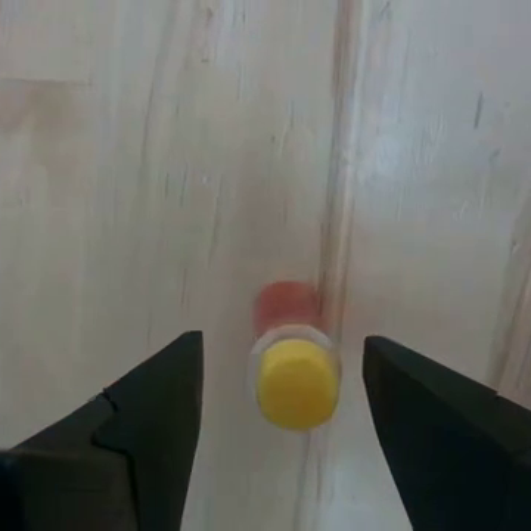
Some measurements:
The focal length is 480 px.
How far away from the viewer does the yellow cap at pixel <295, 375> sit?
From the viewpoint of this photo, the yellow cap at pixel <295, 375> is 0.090 meters away.
